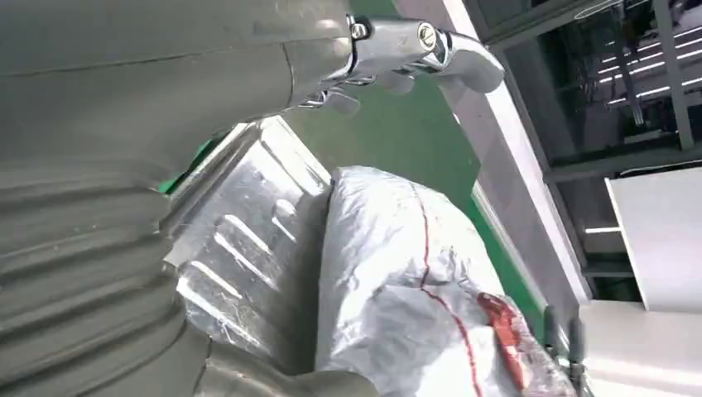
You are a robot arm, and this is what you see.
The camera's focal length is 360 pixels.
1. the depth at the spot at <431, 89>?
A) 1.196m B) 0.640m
B)
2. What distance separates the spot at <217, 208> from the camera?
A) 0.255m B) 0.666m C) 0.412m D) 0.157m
A)
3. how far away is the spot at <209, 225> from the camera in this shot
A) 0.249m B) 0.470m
A)
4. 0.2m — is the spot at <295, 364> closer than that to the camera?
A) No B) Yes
A)
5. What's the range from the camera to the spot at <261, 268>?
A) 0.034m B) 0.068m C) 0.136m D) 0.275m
D)
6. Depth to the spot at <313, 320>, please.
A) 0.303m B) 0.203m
A)
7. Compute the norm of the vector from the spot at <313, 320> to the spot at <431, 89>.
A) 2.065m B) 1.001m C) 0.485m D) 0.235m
C)
